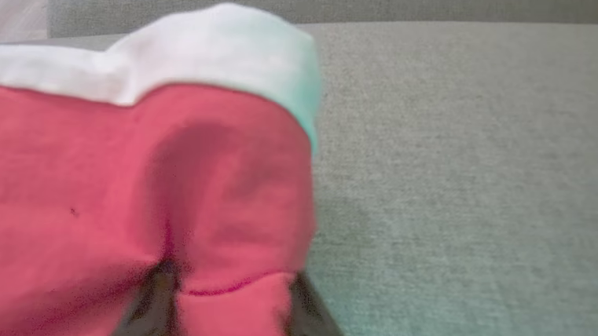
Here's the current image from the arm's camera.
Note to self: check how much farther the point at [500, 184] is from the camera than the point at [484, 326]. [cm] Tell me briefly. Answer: Something like 3.8 centimeters.
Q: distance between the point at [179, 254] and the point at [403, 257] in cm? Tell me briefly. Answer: Estimated: 6.2 centimeters.
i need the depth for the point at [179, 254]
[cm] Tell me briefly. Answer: Estimated at 9.0 centimeters.
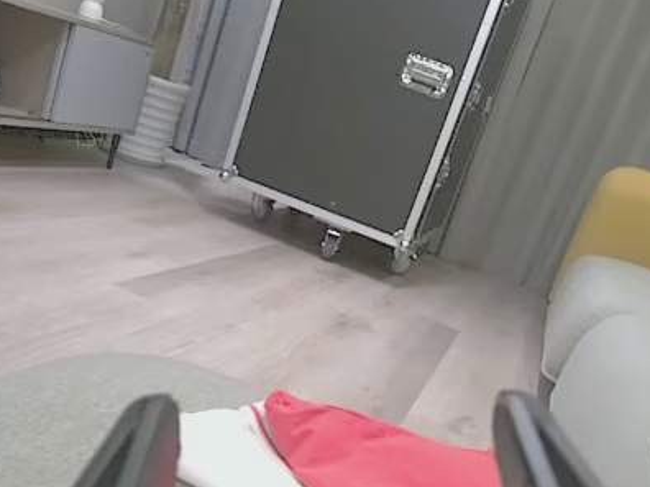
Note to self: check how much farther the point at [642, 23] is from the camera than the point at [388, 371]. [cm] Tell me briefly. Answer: Something like 167.7 centimeters.
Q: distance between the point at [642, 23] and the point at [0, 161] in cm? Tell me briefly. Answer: Estimated: 262.0 centimeters.
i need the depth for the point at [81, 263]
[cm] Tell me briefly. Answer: Estimated at 185.6 centimeters.
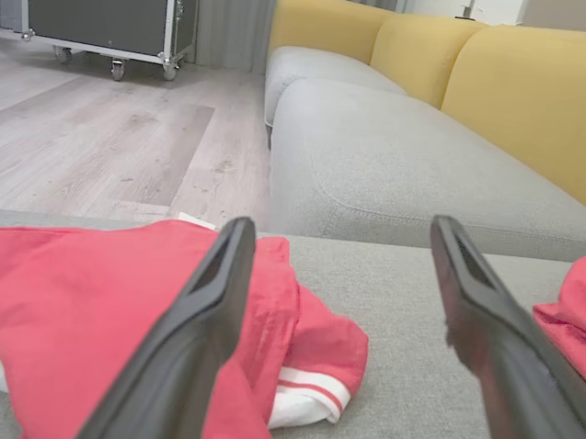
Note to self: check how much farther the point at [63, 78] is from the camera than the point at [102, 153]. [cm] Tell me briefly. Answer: Something like 75.8 centimeters.
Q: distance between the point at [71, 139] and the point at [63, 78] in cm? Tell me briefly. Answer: Estimated: 88.7 centimeters.
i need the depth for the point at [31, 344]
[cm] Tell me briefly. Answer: Estimated at 21.9 centimeters.
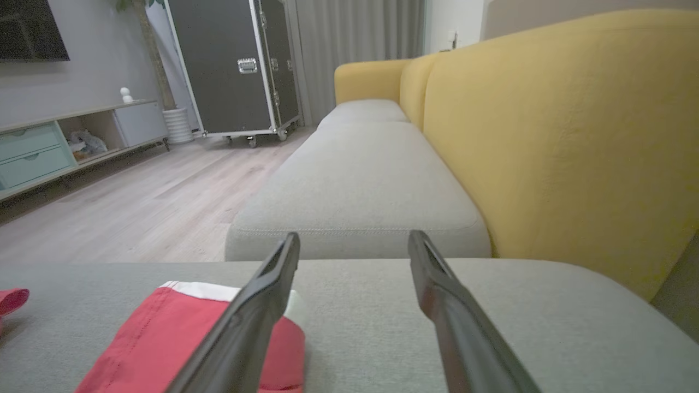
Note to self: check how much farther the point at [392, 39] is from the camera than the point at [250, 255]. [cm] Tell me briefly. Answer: Something like 238.8 centimeters.
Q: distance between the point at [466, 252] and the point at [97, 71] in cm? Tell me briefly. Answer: Estimated: 323.9 centimeters.
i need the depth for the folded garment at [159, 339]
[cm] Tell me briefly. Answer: Estimated at 20.3 centimeters.
